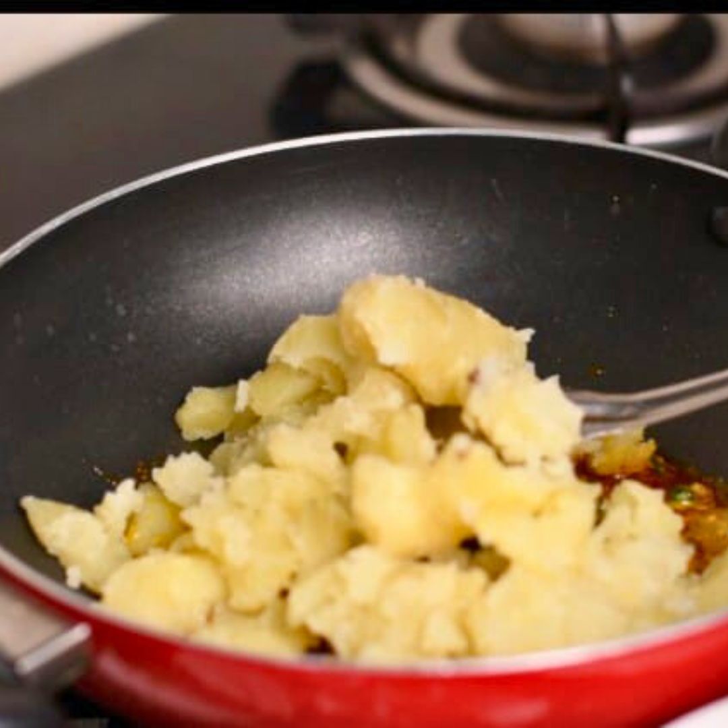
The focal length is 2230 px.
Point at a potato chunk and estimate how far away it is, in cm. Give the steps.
Pixel: (387, 606)
Endpoints: (288, 601), (469, 609)
Apparent size = √((469 − 288)² + (609 − 601)²) = 181 px
Actual size ≈ 5.0 cm
Distance = focal length × actual size / apparent size = 2230 × 5.0 / 181 = 61.6 cm
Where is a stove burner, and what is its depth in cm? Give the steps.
Pixel: (586, 33)
Endpoints: (499, 24), (673, 27)
Apparent size = √((673 − 499)² + (27 − 24)²) = 174 px
Actual size ≈ 7.3 cm
Distance = focal length × actual size / apparent size = 2230 × 7.3 / 174 = 93.6 cm
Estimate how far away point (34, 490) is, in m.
0.698
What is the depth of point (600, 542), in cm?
64.4
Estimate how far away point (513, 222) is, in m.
0.778
